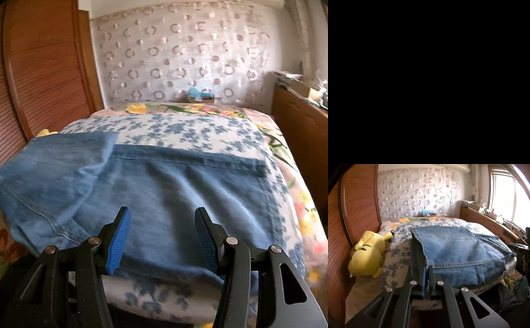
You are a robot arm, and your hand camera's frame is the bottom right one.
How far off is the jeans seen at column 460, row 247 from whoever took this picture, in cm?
Maybe 22.1 cm.
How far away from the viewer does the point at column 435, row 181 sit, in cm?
I'd say 144.8 cm.
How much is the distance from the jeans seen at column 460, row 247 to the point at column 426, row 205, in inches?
Looks like 78.8 in.
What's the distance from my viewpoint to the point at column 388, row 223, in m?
Roughly 1.005 m.
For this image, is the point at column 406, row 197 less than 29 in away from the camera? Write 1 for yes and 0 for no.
0
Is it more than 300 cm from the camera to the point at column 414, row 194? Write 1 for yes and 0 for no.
0
